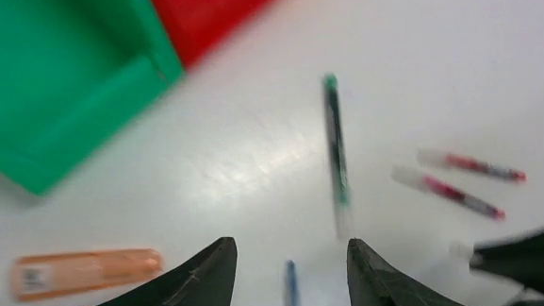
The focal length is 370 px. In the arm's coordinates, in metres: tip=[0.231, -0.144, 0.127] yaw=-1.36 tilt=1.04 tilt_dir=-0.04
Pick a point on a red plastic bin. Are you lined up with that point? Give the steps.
Red plastic bin: pixel (200, 6)
Where the gripper would land, going straight down: (226, 243)
Offset right in the picture ~ -0.029 m
Offset up in the picture ~ 0.150 m
Picture right, in the arm's axes = (cos(yaw), sin(yaw)) = (cos(-1.36), sin(-1.36)) = (0.209, -0.978)
Picture up, in the arm's axes = (-sin(yaw), cos(yaw)) = (0.978, 0.209)
Move = offset right * picture right + offset up * picture up = -0.029 * (0.209, -0.978) + 0.150 * (0.978, 0.209) = (0.141, 0.060) m
Goal = tip + move = (0.231, -0.144) + (0.141, 0.060) = (0.372, -0.084) m
Length of the move = sqrt(0.141**2 + 0.060**2) = 0.153 m
Lined up (within 0.02 m)? 0.153 >= 0.02, so no
